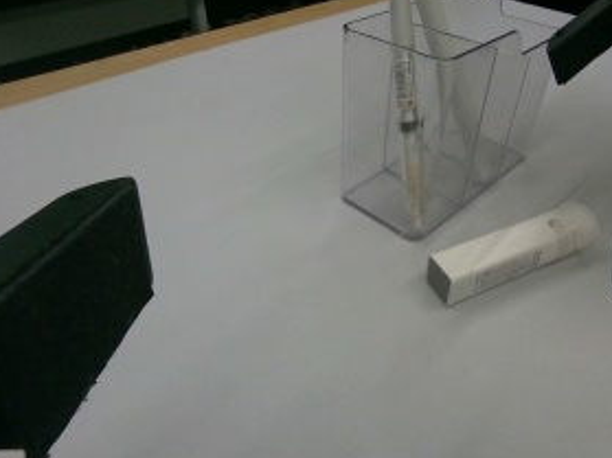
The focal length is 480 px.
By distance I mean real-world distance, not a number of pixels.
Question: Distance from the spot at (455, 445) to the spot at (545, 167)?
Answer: Around 21.0 cm.

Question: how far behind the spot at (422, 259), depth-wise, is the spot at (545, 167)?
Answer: Around 6.0 cm.

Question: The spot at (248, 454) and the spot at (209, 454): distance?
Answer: Around 1.4 cm.

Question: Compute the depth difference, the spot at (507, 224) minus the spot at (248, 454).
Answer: Around 8.9 cm.

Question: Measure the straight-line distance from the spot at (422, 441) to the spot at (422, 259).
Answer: Around 9.7 cm.

